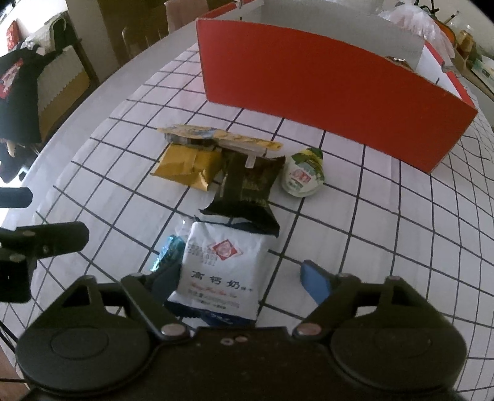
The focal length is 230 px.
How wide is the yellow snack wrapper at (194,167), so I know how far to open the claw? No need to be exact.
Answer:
around 3 centimeters
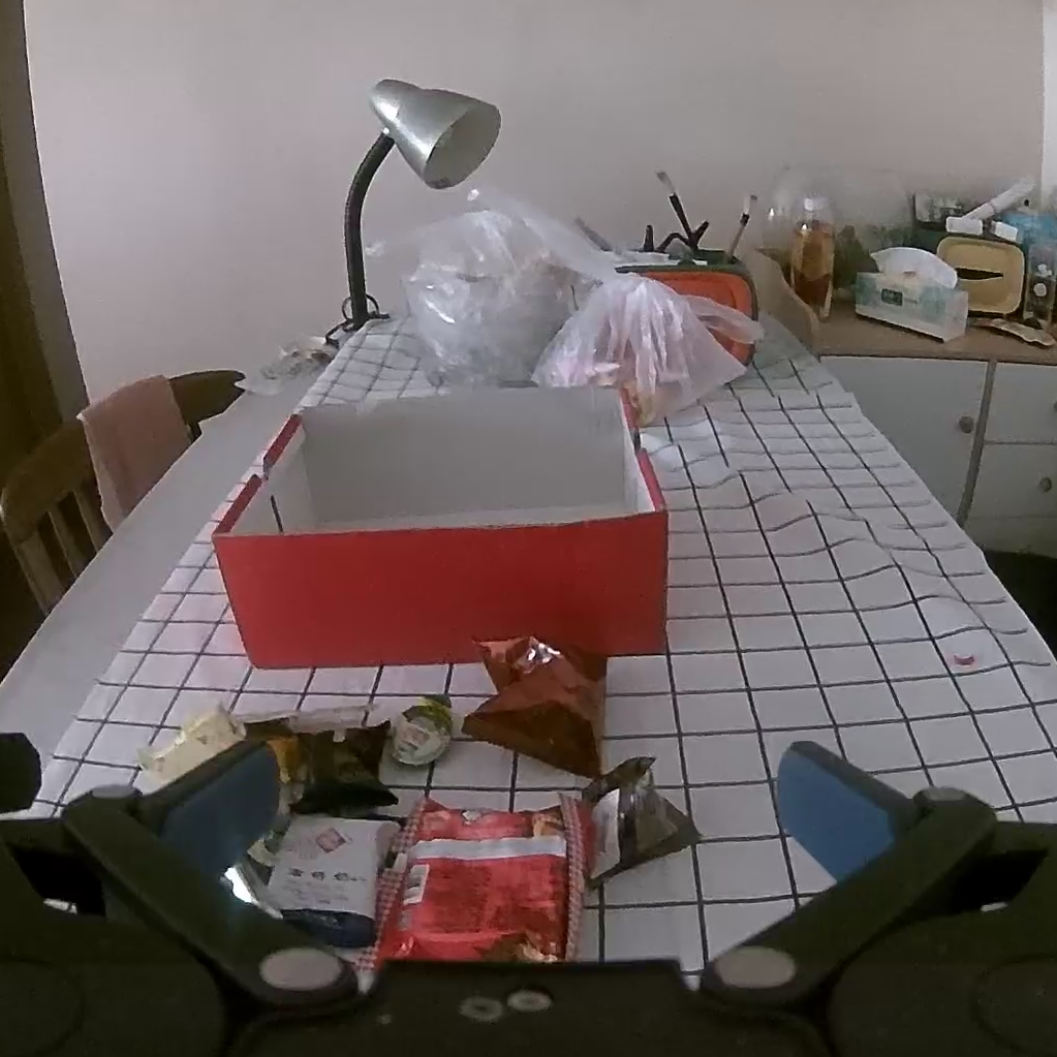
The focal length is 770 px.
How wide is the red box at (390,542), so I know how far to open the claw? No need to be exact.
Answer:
around 27 centimeters
